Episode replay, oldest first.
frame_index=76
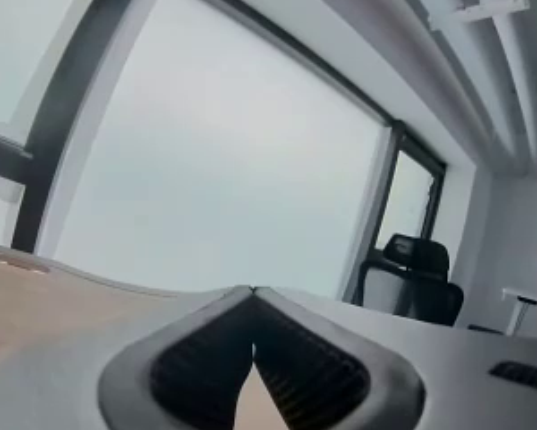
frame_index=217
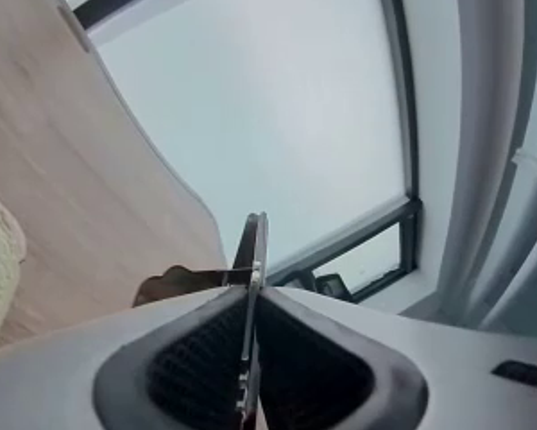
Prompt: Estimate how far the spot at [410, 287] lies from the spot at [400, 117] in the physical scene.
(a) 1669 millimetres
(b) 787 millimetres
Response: a

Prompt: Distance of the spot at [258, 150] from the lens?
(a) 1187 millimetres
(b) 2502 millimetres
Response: a

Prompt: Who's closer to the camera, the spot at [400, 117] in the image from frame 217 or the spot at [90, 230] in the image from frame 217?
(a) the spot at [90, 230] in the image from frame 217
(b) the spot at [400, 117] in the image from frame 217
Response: a

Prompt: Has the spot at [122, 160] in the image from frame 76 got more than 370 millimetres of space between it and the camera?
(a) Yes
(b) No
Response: a

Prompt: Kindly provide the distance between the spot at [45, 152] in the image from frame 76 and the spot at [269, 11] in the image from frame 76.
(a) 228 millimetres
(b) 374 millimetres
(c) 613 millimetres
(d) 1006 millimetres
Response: d

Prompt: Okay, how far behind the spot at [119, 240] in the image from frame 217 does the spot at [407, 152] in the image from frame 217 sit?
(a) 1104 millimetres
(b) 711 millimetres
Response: a

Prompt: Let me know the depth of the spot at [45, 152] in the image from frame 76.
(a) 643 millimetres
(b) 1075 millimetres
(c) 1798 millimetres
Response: a

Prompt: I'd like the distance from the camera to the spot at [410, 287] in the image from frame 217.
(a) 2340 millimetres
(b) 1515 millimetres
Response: a

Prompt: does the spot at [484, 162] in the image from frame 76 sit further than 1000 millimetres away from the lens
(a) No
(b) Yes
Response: b

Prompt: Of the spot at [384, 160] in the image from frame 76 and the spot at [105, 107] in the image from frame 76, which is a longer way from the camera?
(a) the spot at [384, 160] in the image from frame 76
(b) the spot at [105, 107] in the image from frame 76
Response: a

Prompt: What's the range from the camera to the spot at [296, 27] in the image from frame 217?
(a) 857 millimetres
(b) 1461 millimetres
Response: a

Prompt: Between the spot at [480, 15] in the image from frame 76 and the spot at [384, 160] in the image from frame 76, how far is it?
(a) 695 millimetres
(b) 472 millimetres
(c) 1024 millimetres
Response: c

